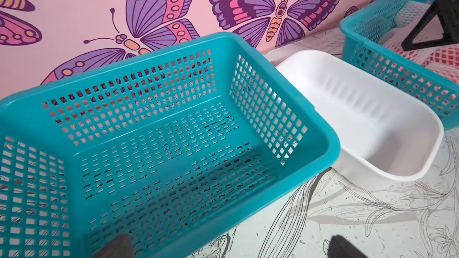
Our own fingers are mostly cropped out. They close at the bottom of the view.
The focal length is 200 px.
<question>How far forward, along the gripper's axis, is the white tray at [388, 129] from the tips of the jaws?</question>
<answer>Around 0.252 meters</answer>
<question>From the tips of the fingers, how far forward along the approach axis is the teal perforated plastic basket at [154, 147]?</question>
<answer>Around 0.222 meters</answer>
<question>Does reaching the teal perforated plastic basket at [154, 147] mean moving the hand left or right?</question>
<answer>Left</answer>
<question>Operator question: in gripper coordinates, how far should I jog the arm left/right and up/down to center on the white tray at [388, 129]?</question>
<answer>0.276 meters to the right, 0.065 meters down</answer>
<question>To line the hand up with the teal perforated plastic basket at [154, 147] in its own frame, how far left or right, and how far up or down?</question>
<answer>0.126 meters to the left, 0.082 meters down</answer>
